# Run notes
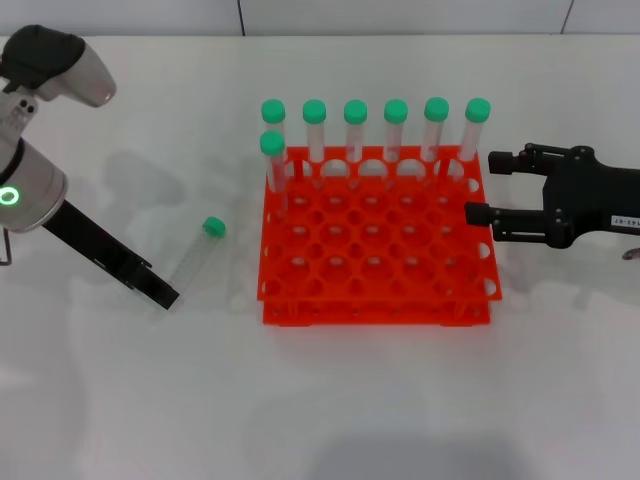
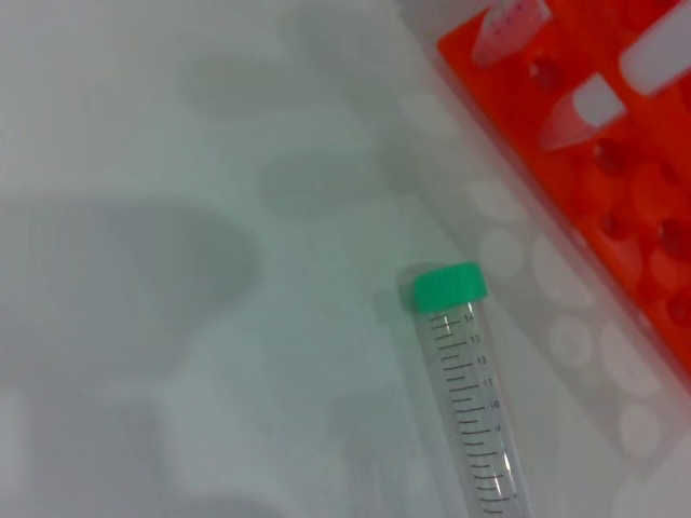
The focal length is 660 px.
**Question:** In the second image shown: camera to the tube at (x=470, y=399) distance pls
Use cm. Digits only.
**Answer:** 19.7

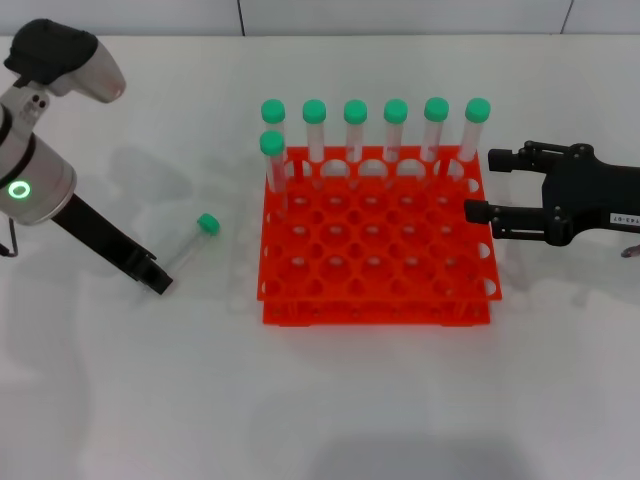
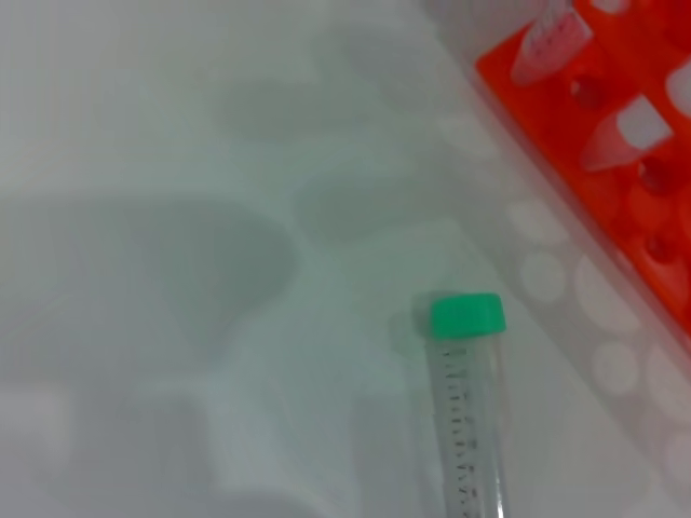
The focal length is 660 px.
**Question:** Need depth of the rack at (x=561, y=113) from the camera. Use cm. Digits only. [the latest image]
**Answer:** 21.7

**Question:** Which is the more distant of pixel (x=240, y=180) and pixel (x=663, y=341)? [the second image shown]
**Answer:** pixel (x=663, y=341)

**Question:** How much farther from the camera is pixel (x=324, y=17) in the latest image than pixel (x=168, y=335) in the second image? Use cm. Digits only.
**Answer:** 3.4

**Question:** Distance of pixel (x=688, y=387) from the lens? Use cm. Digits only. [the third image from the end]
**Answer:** 22.5

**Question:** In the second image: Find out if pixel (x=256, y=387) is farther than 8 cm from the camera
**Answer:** Yep

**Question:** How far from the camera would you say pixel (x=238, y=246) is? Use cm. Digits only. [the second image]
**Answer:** 18.9

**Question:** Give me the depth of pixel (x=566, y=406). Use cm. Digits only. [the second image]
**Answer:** 20.9

